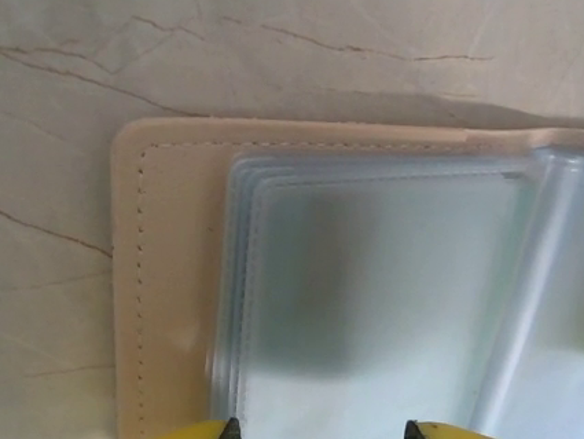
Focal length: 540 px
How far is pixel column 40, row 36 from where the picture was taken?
6.9 centimeters.

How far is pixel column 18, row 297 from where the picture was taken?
8.0 centimeters.

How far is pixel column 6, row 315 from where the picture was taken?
8.0 centimeters.

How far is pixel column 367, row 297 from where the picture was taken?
10.1 centimeters.

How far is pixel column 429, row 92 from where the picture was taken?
9.5 centimeters.

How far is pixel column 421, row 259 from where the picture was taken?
10.3 centimeters.

